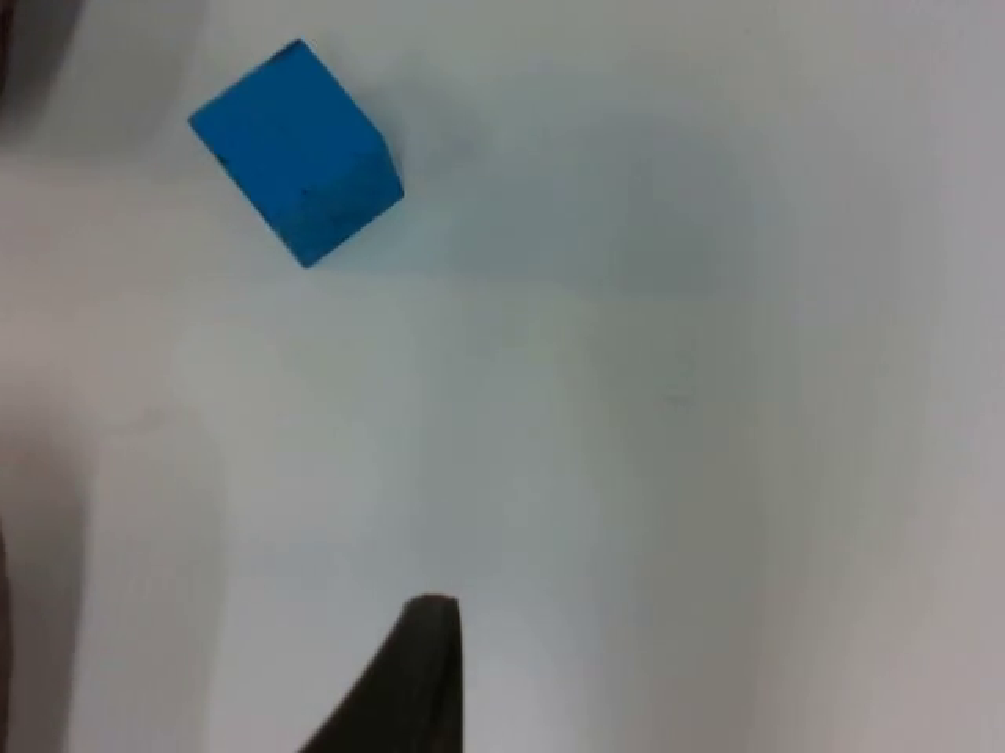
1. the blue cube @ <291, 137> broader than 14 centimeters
No
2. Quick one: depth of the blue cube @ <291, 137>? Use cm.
Approximately 33.5 centimeters
